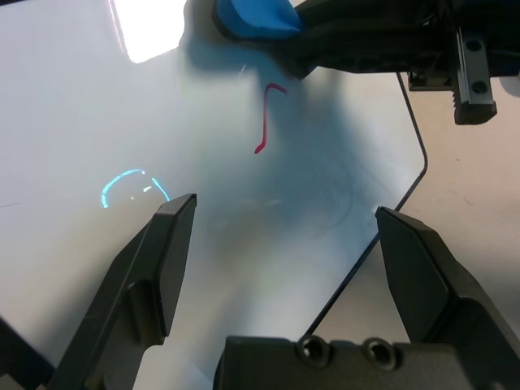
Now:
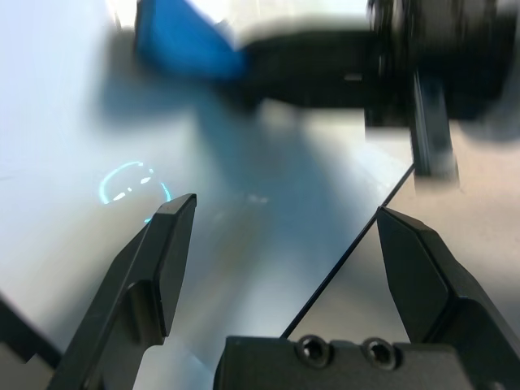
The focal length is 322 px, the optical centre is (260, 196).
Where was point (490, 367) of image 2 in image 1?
on the gripper
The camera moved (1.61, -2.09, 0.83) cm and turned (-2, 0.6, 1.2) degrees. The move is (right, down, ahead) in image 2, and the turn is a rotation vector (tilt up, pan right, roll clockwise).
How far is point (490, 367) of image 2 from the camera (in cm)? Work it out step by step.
In image 1: it moves with the camera, so can't triangulate
Estimated depth ~ 7.0 cm
